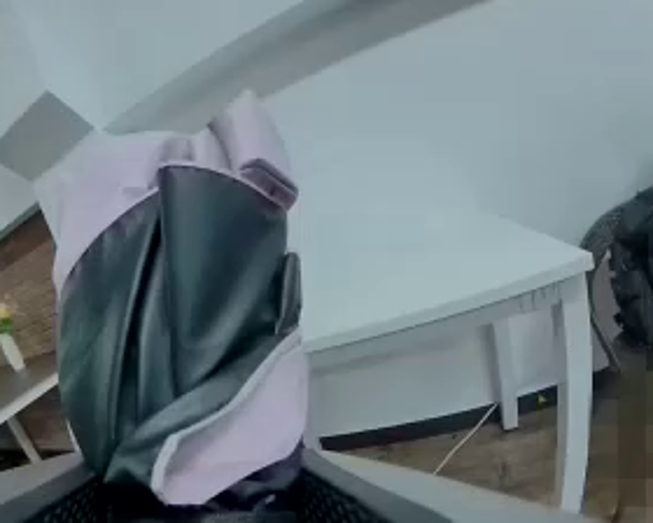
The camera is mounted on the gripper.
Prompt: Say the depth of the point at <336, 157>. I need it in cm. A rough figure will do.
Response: About 109 centimeters.

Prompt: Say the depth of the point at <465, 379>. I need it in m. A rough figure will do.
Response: About 1.24 meters.

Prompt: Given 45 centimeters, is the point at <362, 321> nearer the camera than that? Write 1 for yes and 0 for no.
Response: 0

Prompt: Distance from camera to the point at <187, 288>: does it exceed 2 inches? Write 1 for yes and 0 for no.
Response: 1

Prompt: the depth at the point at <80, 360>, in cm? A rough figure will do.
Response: About 7 centimeters.

